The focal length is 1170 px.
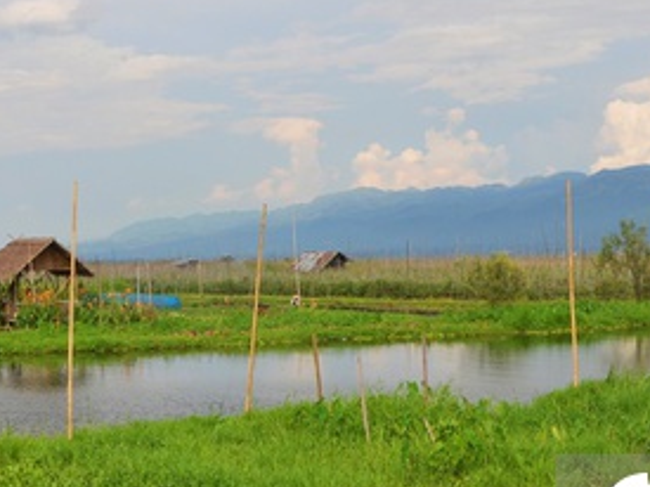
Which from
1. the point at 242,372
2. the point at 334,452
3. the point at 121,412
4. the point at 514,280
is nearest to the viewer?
the point at 334,452

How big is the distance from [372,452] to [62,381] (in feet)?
42.9

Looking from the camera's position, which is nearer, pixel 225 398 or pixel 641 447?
pixel 641 447

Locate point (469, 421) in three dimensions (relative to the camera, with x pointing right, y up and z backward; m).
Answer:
(1.86, -2.34, -15.86)

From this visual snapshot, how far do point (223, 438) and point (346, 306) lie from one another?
4049 cm

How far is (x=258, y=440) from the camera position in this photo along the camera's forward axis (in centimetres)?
1626

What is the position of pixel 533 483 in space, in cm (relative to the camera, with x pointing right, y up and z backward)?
(244, -286, -1456)

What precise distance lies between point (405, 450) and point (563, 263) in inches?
2178

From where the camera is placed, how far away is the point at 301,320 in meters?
42.7

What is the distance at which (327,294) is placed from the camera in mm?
65758

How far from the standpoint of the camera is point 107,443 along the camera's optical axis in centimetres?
1540

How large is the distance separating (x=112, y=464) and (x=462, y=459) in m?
4.45

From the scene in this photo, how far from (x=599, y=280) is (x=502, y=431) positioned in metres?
42.9

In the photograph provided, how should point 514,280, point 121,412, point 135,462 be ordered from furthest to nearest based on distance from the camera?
point 514,280 → point 121,412 → point 135,462

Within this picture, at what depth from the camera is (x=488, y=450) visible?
49.8 feet

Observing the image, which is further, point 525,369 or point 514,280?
point 514,280

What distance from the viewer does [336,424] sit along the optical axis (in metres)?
16.7

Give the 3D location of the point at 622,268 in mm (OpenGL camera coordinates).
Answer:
(13788, -1110, -56984)

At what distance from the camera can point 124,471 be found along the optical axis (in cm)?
1280

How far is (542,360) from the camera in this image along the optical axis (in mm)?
32222

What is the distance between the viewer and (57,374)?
28.1 meters

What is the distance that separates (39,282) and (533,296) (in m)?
25.8

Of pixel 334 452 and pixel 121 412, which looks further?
pixel 121 412
